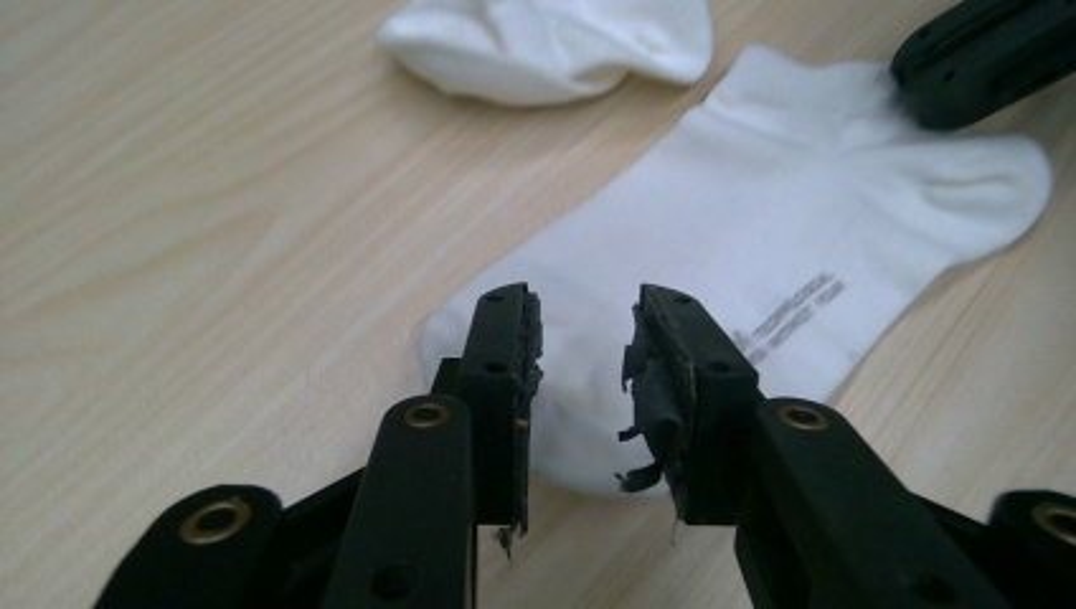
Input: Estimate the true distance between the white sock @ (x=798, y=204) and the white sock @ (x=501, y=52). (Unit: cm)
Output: 10.1 cm
